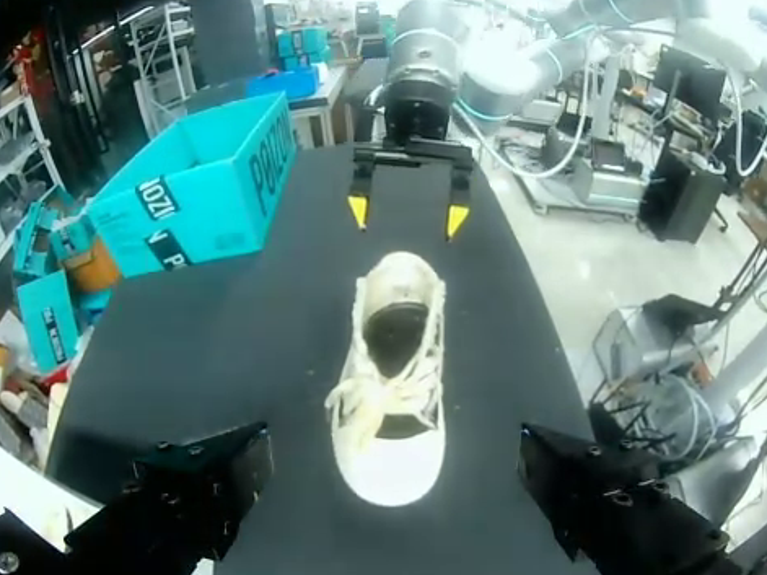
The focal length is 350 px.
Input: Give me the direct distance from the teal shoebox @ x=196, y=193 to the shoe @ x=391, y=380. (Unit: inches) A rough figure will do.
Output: 14 inches
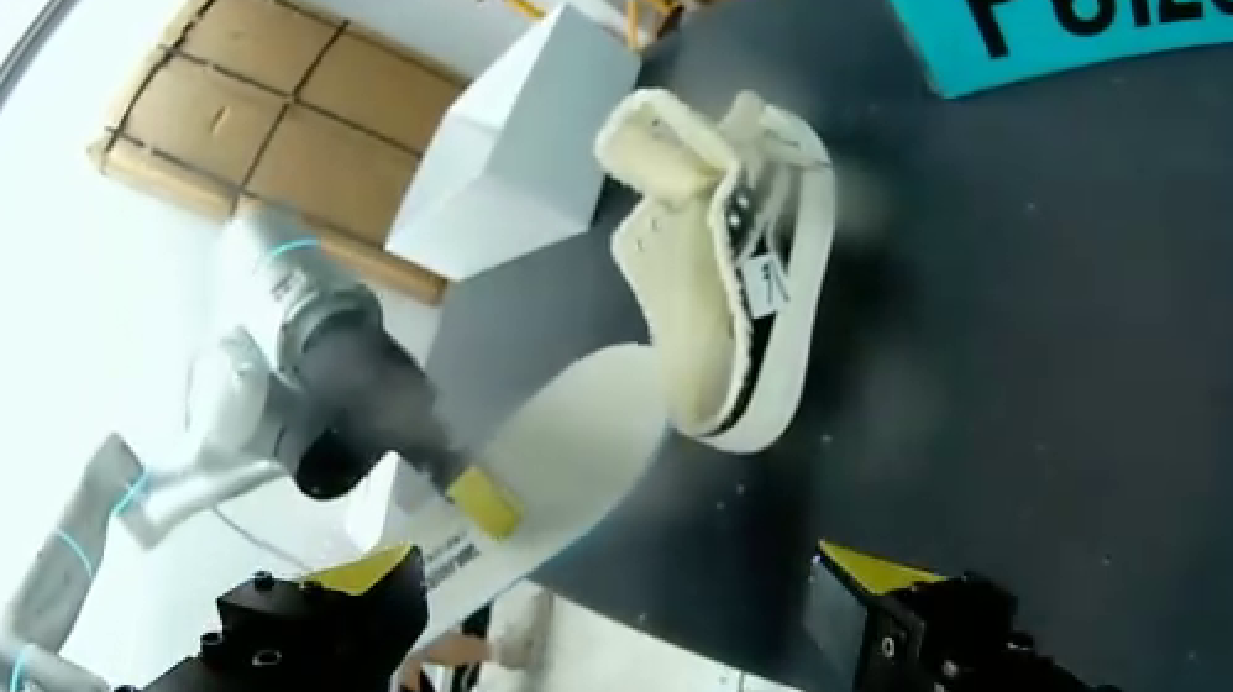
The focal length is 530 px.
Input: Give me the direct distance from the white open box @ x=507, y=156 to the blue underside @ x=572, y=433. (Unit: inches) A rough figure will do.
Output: 13 inches
